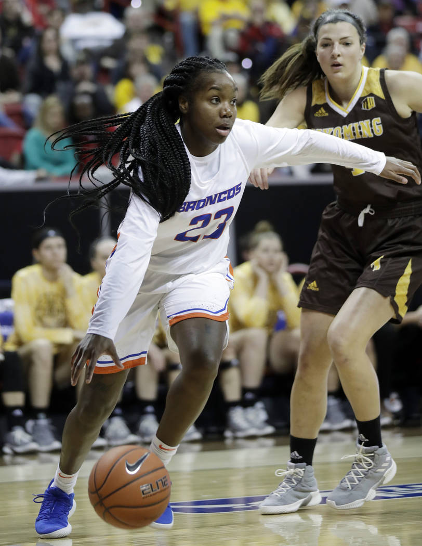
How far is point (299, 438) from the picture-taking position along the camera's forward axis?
744cm

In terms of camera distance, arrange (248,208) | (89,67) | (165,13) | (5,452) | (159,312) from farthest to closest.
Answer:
1. (165,13)
2. (89,67)
3. (248,208)
4. (5,452)
5. (159,312)

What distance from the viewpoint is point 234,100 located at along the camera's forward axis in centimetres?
613

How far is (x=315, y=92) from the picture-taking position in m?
7.59

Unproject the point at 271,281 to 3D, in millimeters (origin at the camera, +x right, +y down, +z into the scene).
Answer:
(505, 72, 13406)

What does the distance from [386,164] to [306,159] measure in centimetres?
34

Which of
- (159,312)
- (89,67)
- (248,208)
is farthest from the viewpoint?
(89,67)

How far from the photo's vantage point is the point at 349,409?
13.5 meters

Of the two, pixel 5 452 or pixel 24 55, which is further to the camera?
pixel 24 55

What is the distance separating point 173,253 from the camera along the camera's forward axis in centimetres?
644

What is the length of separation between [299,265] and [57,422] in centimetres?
299

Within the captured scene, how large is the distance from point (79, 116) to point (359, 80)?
352 inches

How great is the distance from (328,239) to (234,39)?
12.9 m

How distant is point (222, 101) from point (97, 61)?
46.9ft

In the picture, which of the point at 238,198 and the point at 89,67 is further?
the point at 89,67

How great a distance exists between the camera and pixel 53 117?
51.3ft

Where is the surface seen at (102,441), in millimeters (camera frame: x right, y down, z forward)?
(-799, 1234, 11797)

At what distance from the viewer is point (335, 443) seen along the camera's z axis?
11.7 meters

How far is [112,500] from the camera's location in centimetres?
558

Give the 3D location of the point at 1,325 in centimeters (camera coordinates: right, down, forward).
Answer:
(-170, 42, 1308)

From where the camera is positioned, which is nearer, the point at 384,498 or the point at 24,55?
the point at 384,498

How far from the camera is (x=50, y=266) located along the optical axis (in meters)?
12.6

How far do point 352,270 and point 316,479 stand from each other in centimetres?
135
